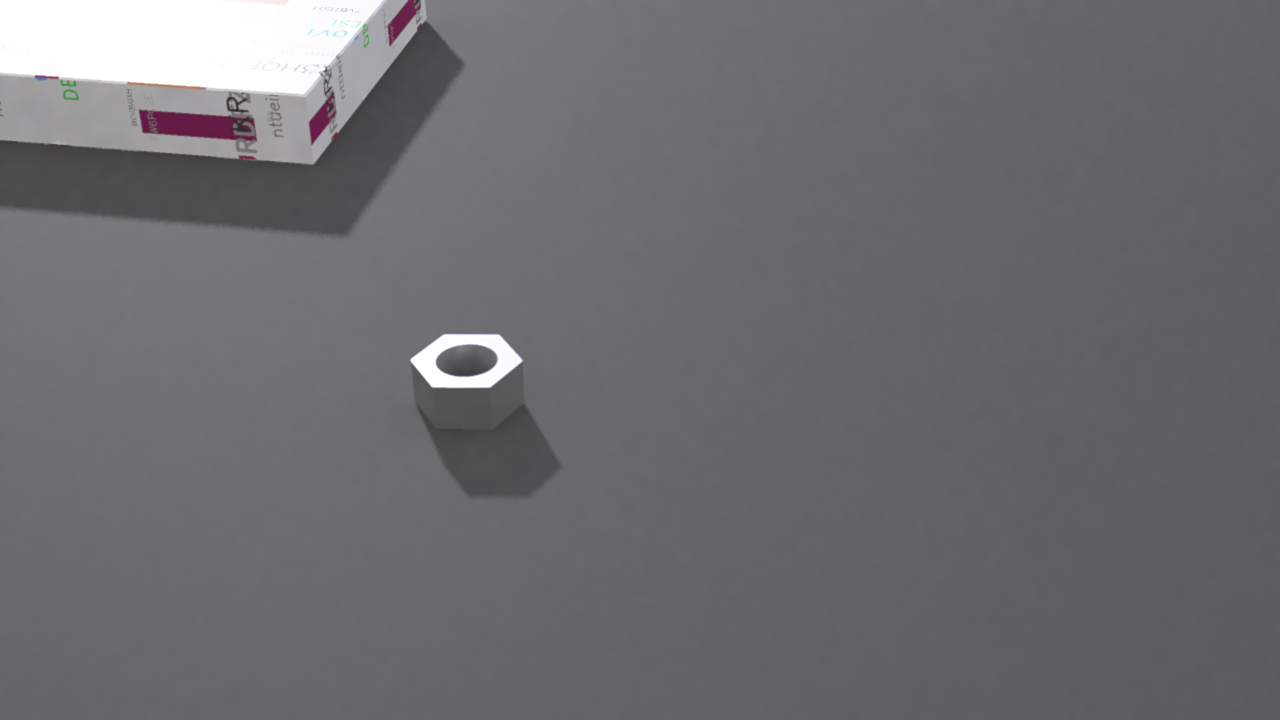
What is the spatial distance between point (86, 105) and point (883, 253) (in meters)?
0.27

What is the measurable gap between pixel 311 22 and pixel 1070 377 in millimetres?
308

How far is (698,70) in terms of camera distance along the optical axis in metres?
0.67

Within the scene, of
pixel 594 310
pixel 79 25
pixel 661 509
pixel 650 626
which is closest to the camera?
pixel 650 626

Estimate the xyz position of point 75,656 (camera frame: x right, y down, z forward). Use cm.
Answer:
(-12.5, 6.6, 40.2)

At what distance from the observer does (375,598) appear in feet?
1.37

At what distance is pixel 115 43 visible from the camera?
63.4cm

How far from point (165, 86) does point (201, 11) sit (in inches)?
2.59

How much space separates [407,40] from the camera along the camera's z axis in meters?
0.70

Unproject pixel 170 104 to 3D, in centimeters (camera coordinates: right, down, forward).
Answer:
(-15.7, -8.6, 60.6)

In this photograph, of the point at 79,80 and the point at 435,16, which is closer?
the point at 79,80

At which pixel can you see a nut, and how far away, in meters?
(468, 382), 0.469 meters

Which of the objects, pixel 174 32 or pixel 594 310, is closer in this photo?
pixel 594 310

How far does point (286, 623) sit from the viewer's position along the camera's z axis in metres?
0.41

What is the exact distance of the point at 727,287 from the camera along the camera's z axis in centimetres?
53.7

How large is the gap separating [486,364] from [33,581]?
0.13 metres

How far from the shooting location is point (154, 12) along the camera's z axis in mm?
658

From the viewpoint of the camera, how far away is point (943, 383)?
49.2 centimetres
